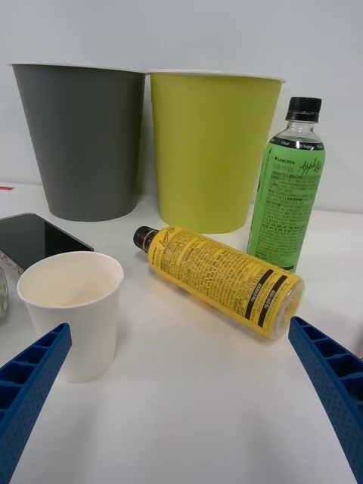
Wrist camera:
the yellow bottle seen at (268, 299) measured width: 2.4 inches
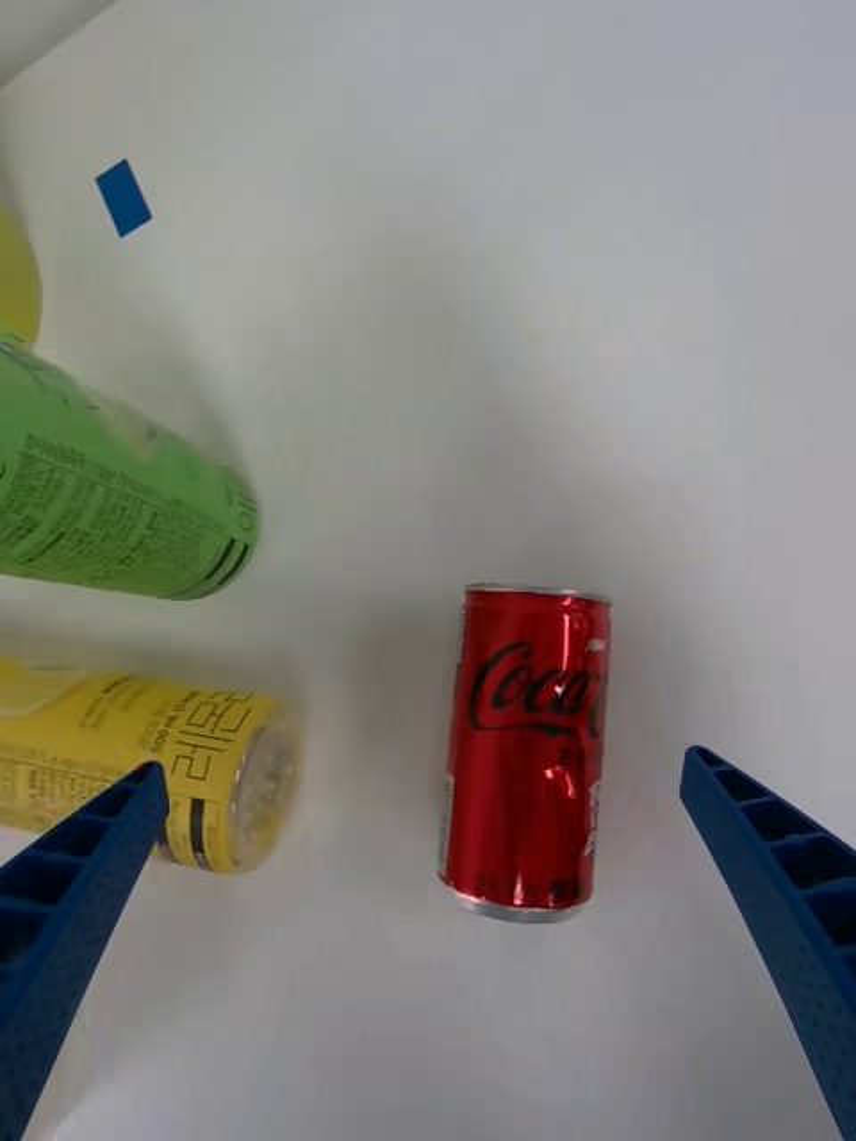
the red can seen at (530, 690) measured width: 1.9 inches
